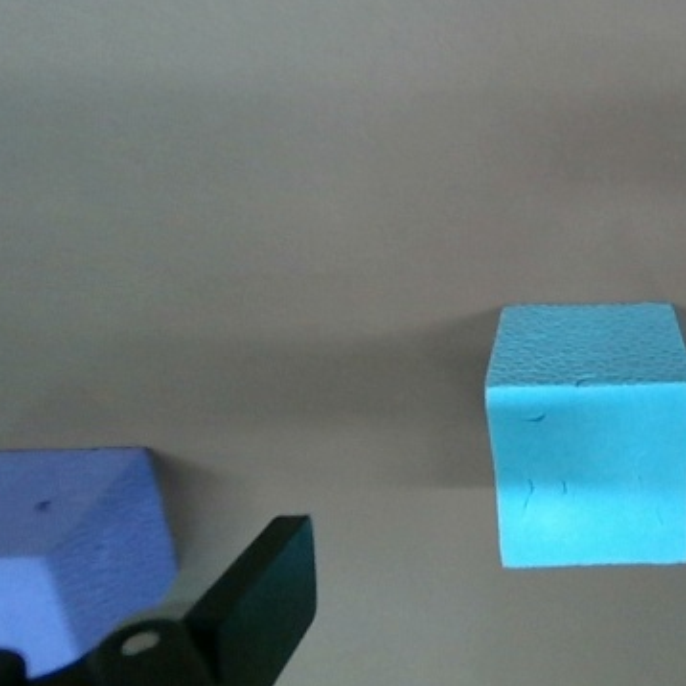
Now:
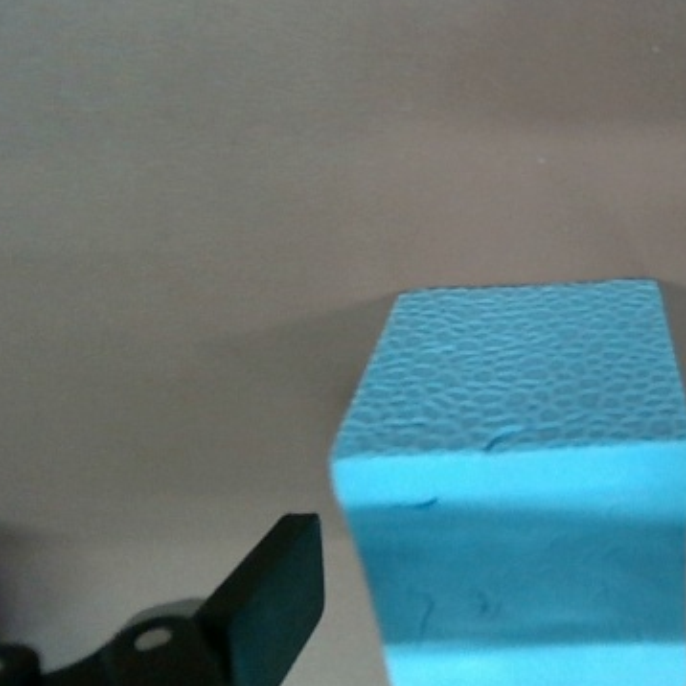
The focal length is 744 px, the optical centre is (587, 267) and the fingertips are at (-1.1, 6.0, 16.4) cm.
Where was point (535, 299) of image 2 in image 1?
[593, 312]
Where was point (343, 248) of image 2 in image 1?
[470, 275]
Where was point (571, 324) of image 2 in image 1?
[618, 326]
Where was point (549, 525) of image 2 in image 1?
[608, 436]
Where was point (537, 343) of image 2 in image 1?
[598, 335]
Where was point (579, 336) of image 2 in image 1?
[624, 332]
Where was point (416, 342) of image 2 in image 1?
[521, 333]
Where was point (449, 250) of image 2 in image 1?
[538, 278]
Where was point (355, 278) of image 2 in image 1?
[475, 296]
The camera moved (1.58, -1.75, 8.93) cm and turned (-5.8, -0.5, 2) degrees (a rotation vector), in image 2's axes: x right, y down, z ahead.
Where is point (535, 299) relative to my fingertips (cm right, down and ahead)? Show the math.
In image 1: (593, 312)
Lens distortion: small
Without the rotation = (593, 312) rotated by (5.8, 0.5, -2) degrees = (600, 236)
Disparity in x = 600 − 535 = 65 px
Pixels from centre = 600 − 587 = 13 px
Depth = (focal length × move right − pixels from centre × move ahead) ÷ disparity = (744 × 1.58 − 13 × 8.93) ÷ 65 = (1175.52 − 116.09) ÷ 65 = 1059.43 ÷ 65 = 16.3 cm
Right of the camera = (x − centre x) × depth ÷ focal length = (535 − 587) × 16.3 ÷ 744 = -1.1 cm
Down from the camera = (y − centre y) × depth ÷ focal length = (299 − 267) × 16.3 ÷ 744 = 0.7 cm
Offset = (right, down, depth) − fingertips = (-1.1, 0.7, 16.3) − (-1.1, 6.0, 16.4) = (0.0, -5.3, -0.1) cm
Would the fingertips close on that exact spot? no
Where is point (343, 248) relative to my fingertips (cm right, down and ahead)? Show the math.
In image 1: (470, 275)
Lens distortion: small
Without the rotation = (470, 275) rotated by (5.8, 0.5, -2) degrees = (475, 204)
Disparity in x = 475 − 343 = 132 px
Pixels from centre = 475 − 587 = -112 px
Depth = (focal length × move right − pixels from centre × move ahead) ÷ disparity = (744 × 1.58 − (-112) × 8.93) ÷ 132 = (1175.52 − (-1000.16)) ÷ 132 = 2175.68 ÷ 132 = 16.5 cm
Right of the camera = (x − centre x) × depth ÷ focal length = (343 − 587) × 16.5 ÷ 744 = -5.4 cm
Down from the camera = (y − centre y) × depth ÷ focal length = (248 − 267) × 16.5 ÷ 744 = -0.4 cm
Offset = (right, down, depth) − fingertips = (-5.4, -0.4, 16.5) − (-1.1, 6.0, 16.4) = (-4.3, -6.4, 0.1) cm
Would the fingertips close on that exact spot? no
